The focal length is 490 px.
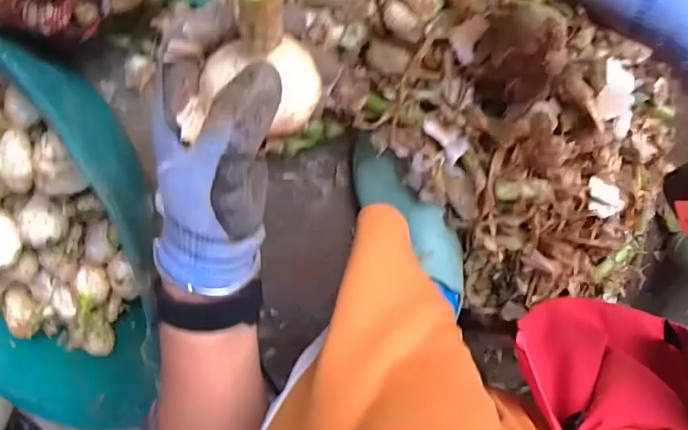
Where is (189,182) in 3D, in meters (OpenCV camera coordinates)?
(-0.075, -0.014, 0.231)

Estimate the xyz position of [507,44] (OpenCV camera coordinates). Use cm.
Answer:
(12.5, -13.1, 34.7)

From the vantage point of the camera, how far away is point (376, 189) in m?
0.472

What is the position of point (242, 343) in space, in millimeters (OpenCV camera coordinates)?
(-66, 81, 301)

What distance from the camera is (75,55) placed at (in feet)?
1.516

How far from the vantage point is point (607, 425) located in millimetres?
299

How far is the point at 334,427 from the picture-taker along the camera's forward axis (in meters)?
0.190

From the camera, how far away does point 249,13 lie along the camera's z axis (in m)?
0.188

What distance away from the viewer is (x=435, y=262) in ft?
1.463

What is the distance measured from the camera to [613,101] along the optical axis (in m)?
0.367

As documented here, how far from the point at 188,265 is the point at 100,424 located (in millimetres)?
452

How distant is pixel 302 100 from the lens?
23.6 centimetres

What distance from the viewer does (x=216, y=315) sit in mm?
282
